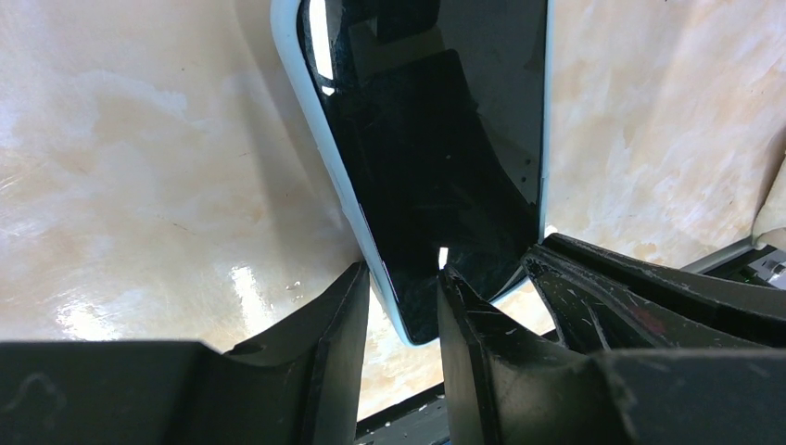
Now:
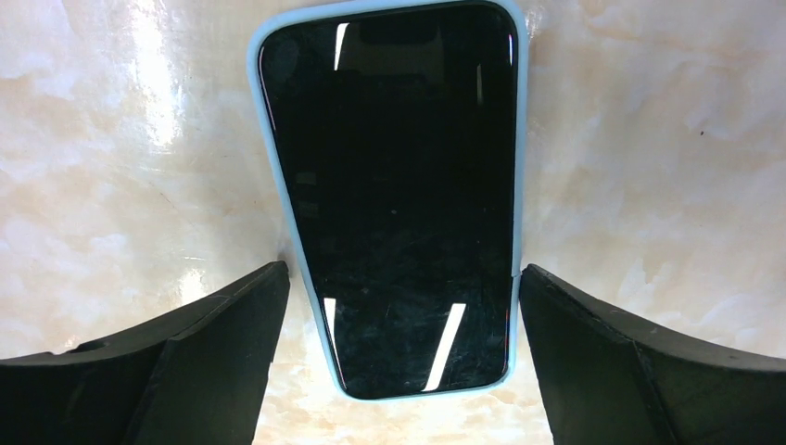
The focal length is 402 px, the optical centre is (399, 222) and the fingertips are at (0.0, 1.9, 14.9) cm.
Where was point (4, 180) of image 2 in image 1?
out of view
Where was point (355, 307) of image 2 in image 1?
[417, 264]
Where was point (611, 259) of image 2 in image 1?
[602, 137]
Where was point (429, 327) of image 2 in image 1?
[480, 252]
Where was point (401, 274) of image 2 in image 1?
[457, 214]
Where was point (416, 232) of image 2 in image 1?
[467, 170]
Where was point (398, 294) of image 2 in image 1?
[455, 235]
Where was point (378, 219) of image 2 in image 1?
[434, 169]
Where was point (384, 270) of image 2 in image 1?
[441, 218]
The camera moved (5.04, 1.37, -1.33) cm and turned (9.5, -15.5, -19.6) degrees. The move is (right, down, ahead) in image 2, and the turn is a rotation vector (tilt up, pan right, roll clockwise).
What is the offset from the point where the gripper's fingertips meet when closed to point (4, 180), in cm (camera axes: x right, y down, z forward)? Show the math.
In image 1: out of view, so can't triangulate
Estimated depth ≈ 13.0 cm
Right of the camera ≈ -13.0 cm
Down from the camera ≈ -1.4 cm
From the fingertips = (right, down, depth) - fingertips = (-13.0, -1.4, 13.0) - (0.0, 1.9, 14.9) = (-13.0, -3.3, -1.9) cm
Is that point where the fingertips would close? no
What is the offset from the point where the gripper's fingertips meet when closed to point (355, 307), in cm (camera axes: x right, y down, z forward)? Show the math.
In image 1: (417, 264)
Lens distortion: small
Without the rotation = (417, 264) rotated by (-9.5, 15.5, 19.6) degrees = (502, 359)
Parallax in x = 502 - 355 = 147 px
Pixels from centre = 502 - 399 = 103 px
Depth = (focal length * move right - pixels from centre * move ahead) / parallax = (402 * 5.04 - 103 * (-1.33)) / 147 = (2026.08 - (-136.99)) / 147 = 2163.07 / 147 = 14.7 cm
Right of the camera = (x - centre x) * depth / focal length = (355 - 399) * 14.7 / 402 = -1.6 cm
Down from the camera = (y - centre y) * depth / focal length = (307 - 222) * 14.7 / 402 = 3.1 cm
From the fingertips = (right, down, depth) - fingertips = (-1.6, 3.1, 14.7) - (0.0, 1.9, 14.9) = (-1.6, 1.2, -0.2) cm
Is that point where the fingertips would close? yes
